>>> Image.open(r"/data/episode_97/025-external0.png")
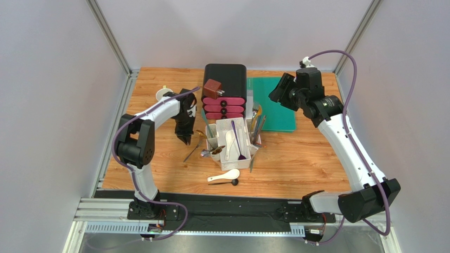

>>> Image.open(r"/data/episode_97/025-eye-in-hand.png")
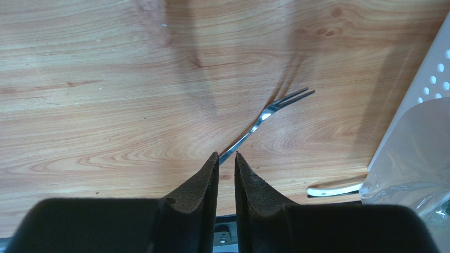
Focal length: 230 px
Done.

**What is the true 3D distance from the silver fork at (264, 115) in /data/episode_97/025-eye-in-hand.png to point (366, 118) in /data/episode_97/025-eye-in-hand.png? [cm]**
8.7

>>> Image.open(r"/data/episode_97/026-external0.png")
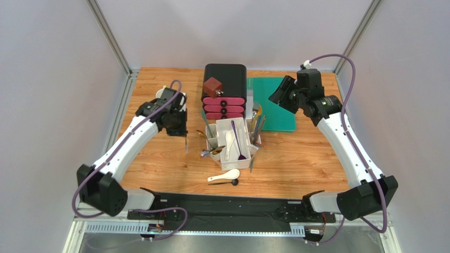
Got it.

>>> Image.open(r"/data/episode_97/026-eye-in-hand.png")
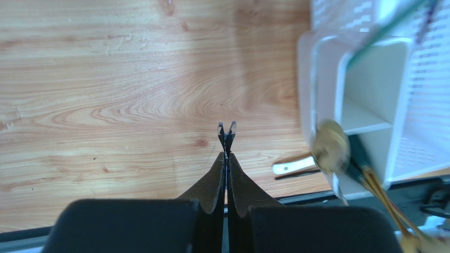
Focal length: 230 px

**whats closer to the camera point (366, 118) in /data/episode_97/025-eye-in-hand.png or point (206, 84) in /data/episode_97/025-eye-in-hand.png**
point (206, 84) in /data/episode_97/025-eye-in-hand.png

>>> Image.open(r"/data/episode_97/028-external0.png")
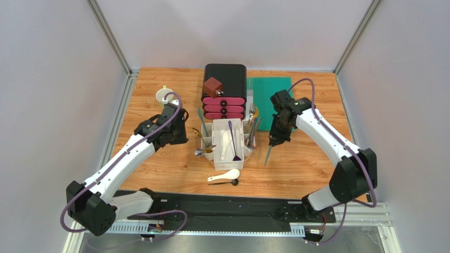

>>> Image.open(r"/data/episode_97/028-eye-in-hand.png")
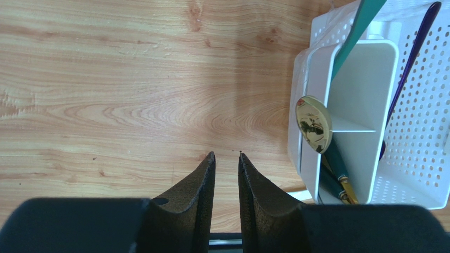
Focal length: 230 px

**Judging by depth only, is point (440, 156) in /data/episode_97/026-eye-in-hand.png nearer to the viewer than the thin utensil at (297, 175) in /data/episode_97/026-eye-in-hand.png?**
yes

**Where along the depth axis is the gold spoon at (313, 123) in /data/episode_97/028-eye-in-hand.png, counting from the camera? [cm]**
14.8

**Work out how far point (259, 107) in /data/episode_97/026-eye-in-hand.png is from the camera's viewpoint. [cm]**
29.5

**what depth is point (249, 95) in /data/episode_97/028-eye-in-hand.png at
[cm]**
28.7

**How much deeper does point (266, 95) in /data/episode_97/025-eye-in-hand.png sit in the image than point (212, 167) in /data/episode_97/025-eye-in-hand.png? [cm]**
4.4

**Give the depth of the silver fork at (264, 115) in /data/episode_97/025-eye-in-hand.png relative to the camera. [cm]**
17.3

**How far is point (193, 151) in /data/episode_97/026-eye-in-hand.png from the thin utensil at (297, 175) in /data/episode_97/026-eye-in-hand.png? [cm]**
16.7

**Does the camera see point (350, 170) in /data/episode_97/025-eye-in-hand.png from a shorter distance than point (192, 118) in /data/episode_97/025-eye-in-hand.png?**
no

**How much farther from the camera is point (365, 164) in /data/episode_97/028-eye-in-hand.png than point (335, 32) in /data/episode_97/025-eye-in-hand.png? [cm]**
5.4

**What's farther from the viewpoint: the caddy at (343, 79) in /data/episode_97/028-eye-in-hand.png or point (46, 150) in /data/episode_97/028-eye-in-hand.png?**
point (46, 150) in /data/episode_97/028-eye-in-hand.png

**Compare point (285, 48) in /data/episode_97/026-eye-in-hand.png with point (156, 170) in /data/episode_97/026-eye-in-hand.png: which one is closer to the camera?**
point (285, 48) in /data/episode_97/026-eye-in-hand.png

